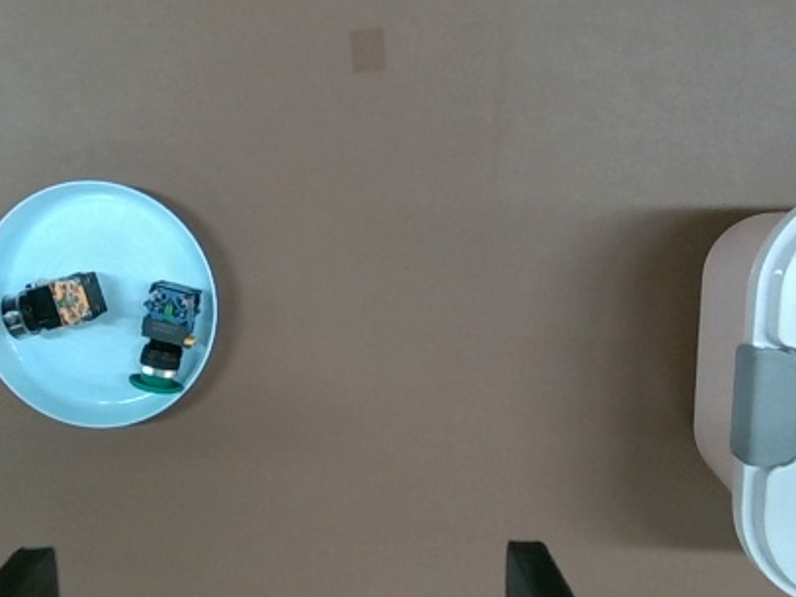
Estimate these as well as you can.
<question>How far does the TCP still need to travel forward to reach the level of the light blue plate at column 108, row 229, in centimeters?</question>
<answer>approximately 41.0 cm</answer>
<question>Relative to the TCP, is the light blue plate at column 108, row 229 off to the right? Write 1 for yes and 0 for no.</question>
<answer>0</answer>
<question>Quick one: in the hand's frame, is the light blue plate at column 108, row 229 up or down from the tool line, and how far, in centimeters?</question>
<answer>5.9 cm up</answer>
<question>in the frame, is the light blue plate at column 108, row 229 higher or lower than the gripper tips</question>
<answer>higher</answer>
